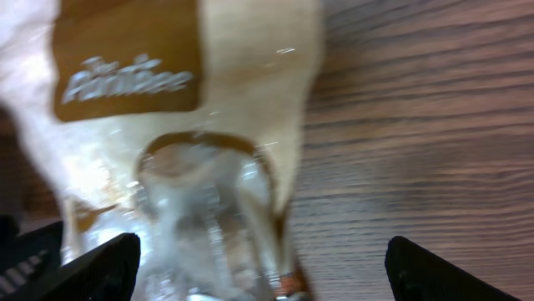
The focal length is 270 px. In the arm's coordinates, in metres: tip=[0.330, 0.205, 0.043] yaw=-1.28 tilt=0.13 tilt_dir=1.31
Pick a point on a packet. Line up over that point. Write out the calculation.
Packet: at (154, 87)
Where the gripper would land: (274, 186)
Gap right in the image ≈ -0.051 m
Gap up in the image ≈ 0.050 m
Image right, in the arm's axes = (cos(yaw), sin(yaw)) = (cos(-1.28), sin(-1.28)) = (0.287, -0.958)
Image up, in the arm's axes = (-sin(yaw), cos(yaw)) = (0.958, 0.287)
Move = gap right × image right + gap up × image up = -0.051 × (0.287, -0.958) + 0.050 × (0.958, 0.287) = (0.033, 0.063) m
Target = tip + move = (0.330, 0.205) + (0.033, 0.063) = (0.363, 0.268) m
Length of the move = √(0.033² + 0.063²) = 0.071 m
Lined up already (within 0.02 m)? 0.071 ≥ 0.02, so no
